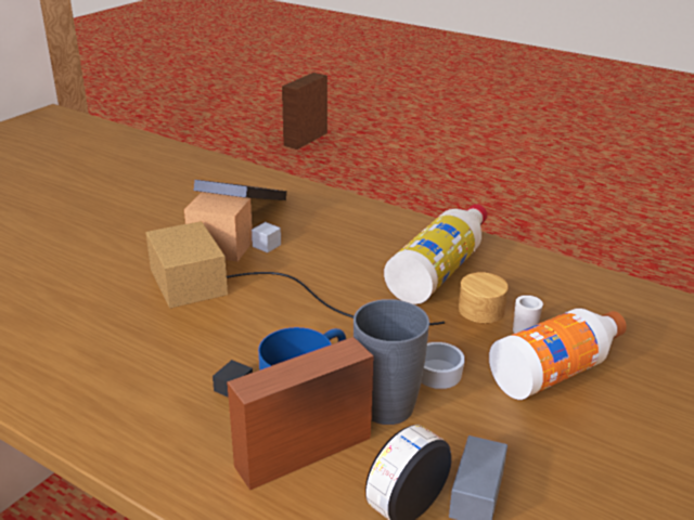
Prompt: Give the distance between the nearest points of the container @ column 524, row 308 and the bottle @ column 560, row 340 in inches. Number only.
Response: 1

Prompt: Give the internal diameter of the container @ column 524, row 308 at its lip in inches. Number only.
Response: 1

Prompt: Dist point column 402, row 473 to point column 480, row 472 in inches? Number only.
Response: 4

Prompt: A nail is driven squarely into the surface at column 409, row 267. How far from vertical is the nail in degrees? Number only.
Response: 90

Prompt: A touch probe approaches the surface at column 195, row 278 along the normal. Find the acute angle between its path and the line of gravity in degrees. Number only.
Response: 90

